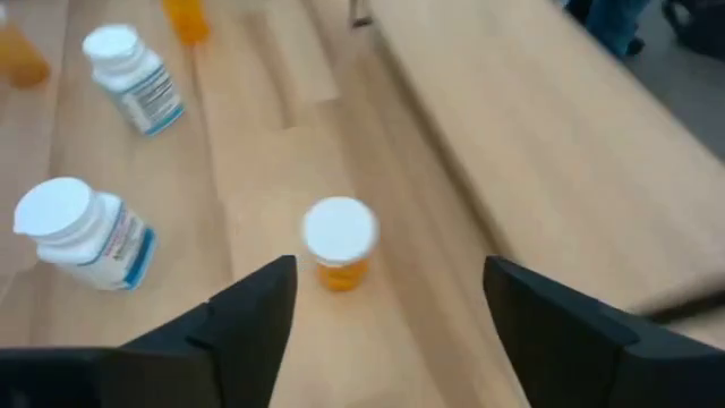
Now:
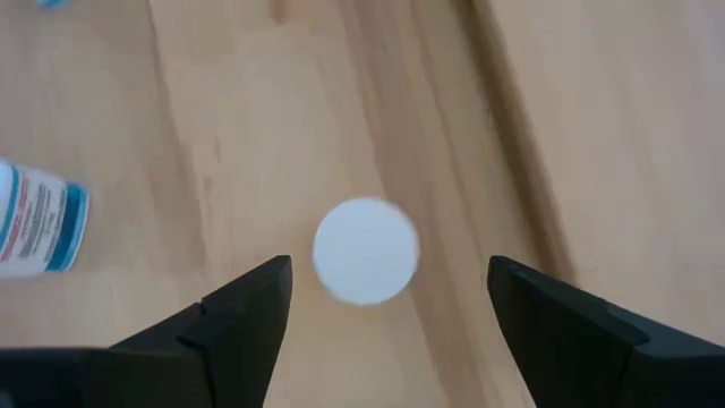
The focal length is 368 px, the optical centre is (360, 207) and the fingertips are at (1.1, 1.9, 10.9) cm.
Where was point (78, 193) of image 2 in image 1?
[151, 232]
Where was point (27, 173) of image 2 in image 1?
[127, 207]
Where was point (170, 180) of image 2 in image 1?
[211, 227]
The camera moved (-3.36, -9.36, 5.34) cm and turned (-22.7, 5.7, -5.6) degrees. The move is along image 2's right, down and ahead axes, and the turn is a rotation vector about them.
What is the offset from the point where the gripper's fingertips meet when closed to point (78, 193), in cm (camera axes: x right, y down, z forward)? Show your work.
Match in image 1: (151, 232)
Lens distortion: small
Corrected for the turn = (151, 232) rotated by (22.7, -5.7, 5.6) degrees = (88, 52)
Disparity in y = 52 − 193 = -141 px
Pixels from centre = 52 − 207 = -155 px
Depth = (focal length × move down − pixels from centre × move ahead) / disparity = (368 × (-9.36) − (-155) × 5.34) / (-141) = (-3444.48 − (-827.7)) / (-141) = -2616.78 / (-141) = 18.6 cm
Right of the camera = (x − centre x) × depth / focal length = (78 − 360) × 18.6 / 368 = -14.3 cm
Down from the camera = (y − centre y) × depth / focal length = (193 − 207) × 18.6 / 368 = -0.7 cm
Offset = (right, down, depth) − fingertips = (-14.3, -0.7, 18.6) − (1.1, 1.9, 10.9) = (-15.4, -2.6, 7.7) cm
Between the fingers? no
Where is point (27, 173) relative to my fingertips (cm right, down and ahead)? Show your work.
Match in image 1: (127, 207)
Lens distortion: small
Corrected for the turn = (127, 207) rotated by (22.7, -5.7, 5.6) degrees = (53, 16)
Disparity in y = 16 − 173 = -157 px
Pixels from centre = 16 − 207 = -191 px
Depth = (focal length × move down − pixels from centre × move ahead) / disparity = (368 × (-9.36) − (-191) × 5.34) / (-157) = (-3444.48 − (-1019.94)) / (-157) = -2424.54 / (-157) = 15.4 cm
Right of the camera ≈ -14.1 cm
Down from the camera ≈ -1.4 cm
Offset = (right, down, depth) − fingertips = (-14.1, -1.4, 15.4) − (1.1, 1.9, 10.9) = (-15.2, -3.3, 4.5) cm
Between the fingers? no
